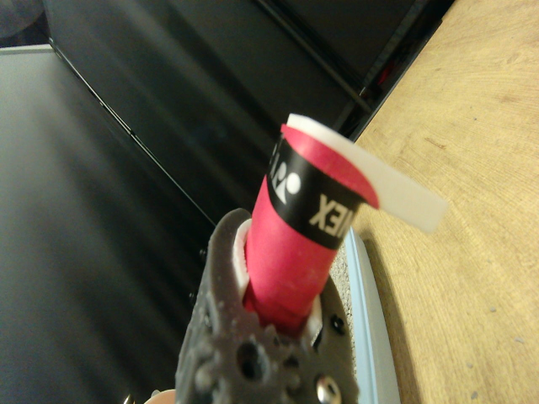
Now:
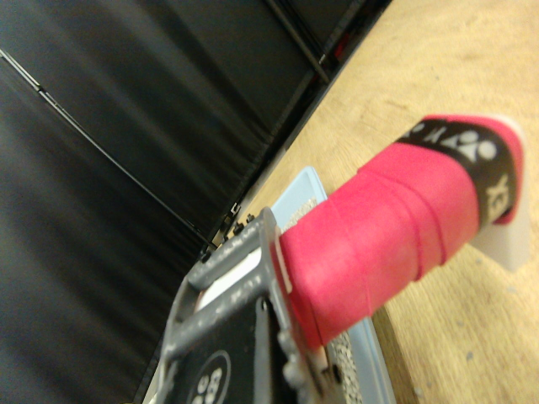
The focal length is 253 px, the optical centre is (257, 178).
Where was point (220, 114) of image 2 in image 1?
[264, 145]
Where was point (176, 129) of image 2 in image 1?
[225, 160]
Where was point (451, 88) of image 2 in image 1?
[488, 131]
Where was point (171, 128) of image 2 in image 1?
[220, 159]
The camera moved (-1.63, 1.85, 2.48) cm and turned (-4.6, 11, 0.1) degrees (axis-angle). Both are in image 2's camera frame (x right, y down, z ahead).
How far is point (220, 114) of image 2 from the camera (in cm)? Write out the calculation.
Same point in image 1: (264, 145)
Lens distortion: small
Without the rotation = (264, 145) rotated by (4.6, -11, -0.1) degrees = (215, 123)
Parallax in y = 123 − 114 = 9 px, too small to triangulate
Depth ≈ 66.4 cm
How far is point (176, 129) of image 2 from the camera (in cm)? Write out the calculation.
Same point in image 1: (225, 160)
Lens distortion: small
Without the rotation = (225, 160) rotated by (4.6, -11, -0.1) degrees = (173, 138)
Parallax in y = 138 − 129 = 9 px, too small to triangulate
Depth ≈ 65.6 cm
